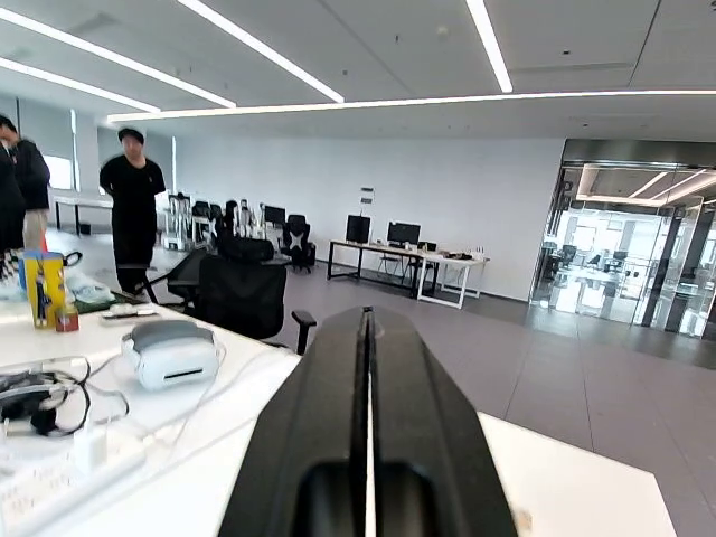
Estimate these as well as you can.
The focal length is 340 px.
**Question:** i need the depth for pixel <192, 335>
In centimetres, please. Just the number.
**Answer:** 76.5

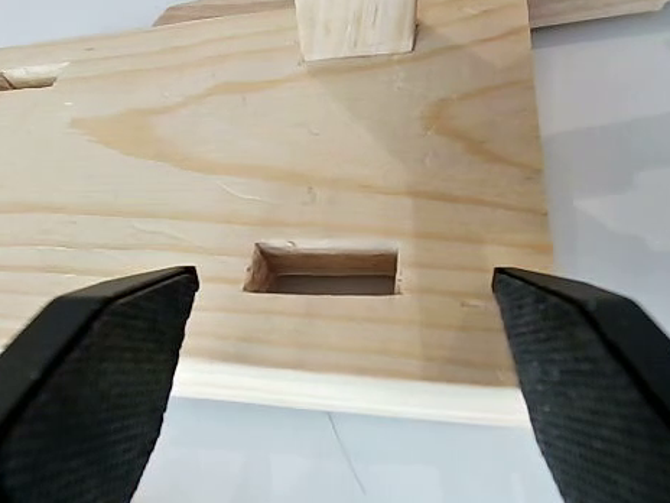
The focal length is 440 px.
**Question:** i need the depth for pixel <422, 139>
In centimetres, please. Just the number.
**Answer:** 13.0

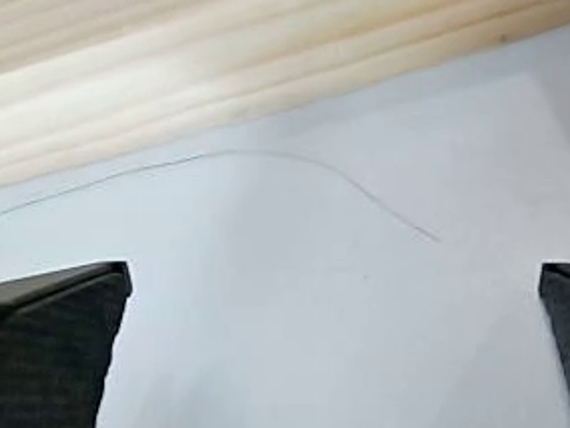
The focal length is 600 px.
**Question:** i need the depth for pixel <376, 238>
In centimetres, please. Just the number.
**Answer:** 11.6

